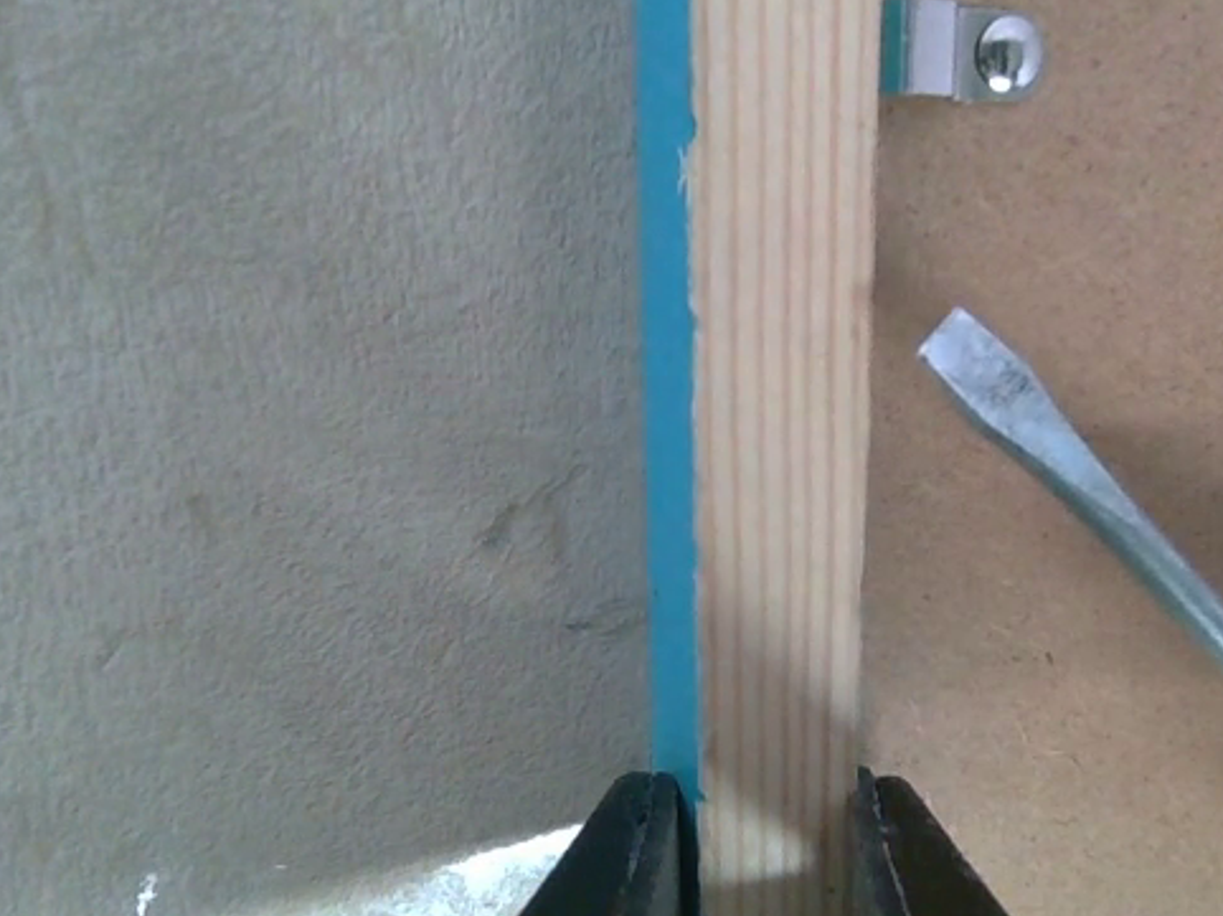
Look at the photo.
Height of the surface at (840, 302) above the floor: 18 mm
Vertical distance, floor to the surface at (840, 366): 18 mm
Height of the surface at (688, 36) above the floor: 16 mm
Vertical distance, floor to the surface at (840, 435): 18 mm
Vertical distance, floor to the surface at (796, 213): 18 mm
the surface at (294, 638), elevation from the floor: 0 mm
